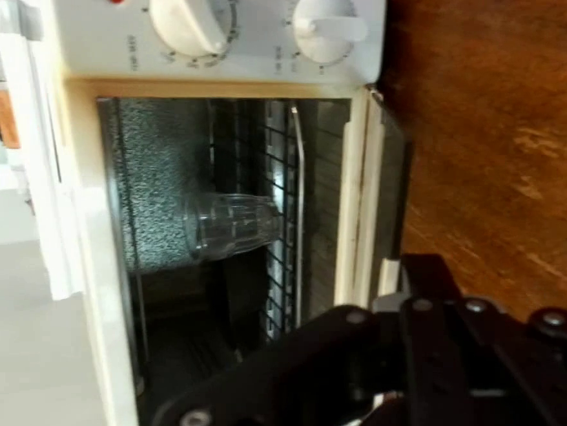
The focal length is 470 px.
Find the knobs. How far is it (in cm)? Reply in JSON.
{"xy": [190, 26], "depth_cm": 22.7}
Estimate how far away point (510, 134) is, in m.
0.246
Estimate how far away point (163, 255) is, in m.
0.502
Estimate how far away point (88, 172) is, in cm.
23.1
